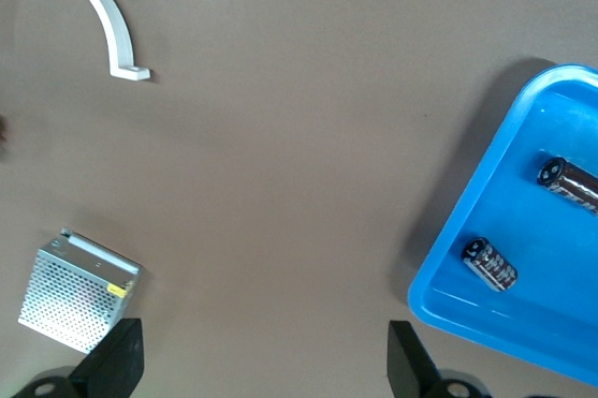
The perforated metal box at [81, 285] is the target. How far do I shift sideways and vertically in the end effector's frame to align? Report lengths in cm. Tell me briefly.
Move 21.0 cm to the left and 6.6 cm down.
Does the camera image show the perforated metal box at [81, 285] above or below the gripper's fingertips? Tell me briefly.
In the camera image, the perforated metal box at [81, 285] is above the gripper's fingertips.
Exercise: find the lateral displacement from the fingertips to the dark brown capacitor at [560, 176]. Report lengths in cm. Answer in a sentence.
Taken left-right from the claw, the dark brown capacitor at [560, 176] is located 23.5 cm to the right.
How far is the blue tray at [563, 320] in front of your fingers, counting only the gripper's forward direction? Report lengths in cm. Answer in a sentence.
Along the gripper's pointing direction, the blue tray at [563, 320] lies ahead of the fingertips by 25.2 cm.
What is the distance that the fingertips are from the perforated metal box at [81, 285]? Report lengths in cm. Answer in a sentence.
Measured at the fingertips, my distance to the perforated metal box at [81, 285] is 34.4 cm.
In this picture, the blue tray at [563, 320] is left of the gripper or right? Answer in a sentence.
From the hand's current position, the blue tray at [563, 320] is to the right.
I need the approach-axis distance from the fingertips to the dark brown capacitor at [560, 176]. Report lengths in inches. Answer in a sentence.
The approach depth from the fingertips to the dark brown capacitor at [560, 176] is about 7.3 in.
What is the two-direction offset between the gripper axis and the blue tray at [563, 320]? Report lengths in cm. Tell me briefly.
You'd move 28.9 cm to the right and 9.8 cm down.
